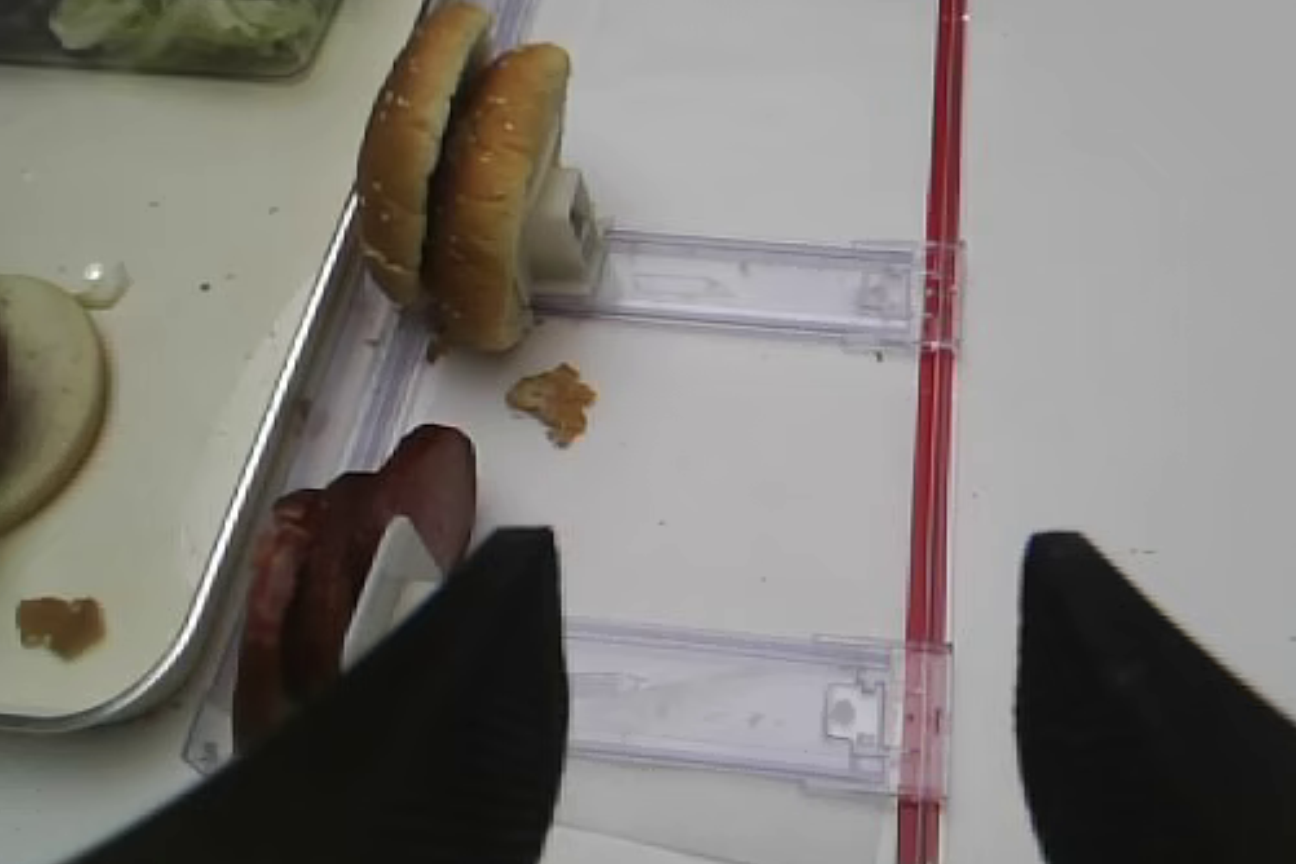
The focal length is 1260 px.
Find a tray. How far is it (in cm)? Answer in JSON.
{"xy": [218, 216], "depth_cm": 40.7}
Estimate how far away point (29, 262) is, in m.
0.398
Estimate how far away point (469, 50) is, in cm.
34.3
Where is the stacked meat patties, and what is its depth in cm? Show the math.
Pixel: (347, 565)
Edge pixels: (238, 654), (468, 437)
Size in the image = √((468 - 238)² + (654 - 437)²) = 316 px
Actual size ≈ 7.6 cm
Distance from the camera = focal length · actual size / size in the image = 1260 · 7.6 / 316 = 30.3 cm
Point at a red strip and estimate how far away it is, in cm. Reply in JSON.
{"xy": [942, 345], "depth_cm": 37.5}
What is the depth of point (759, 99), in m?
0.434
